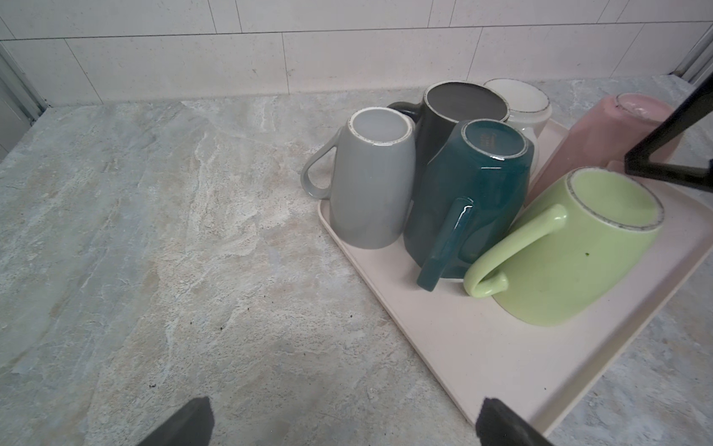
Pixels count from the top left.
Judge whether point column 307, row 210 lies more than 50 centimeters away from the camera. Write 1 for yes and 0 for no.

0

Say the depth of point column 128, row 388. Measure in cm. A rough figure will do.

19 centimeters

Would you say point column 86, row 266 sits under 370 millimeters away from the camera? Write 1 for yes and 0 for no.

1

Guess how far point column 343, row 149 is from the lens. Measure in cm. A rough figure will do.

24 centimeters

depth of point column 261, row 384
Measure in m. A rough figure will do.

0.20 meters

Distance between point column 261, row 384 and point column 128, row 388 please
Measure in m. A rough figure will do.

0.10 meters

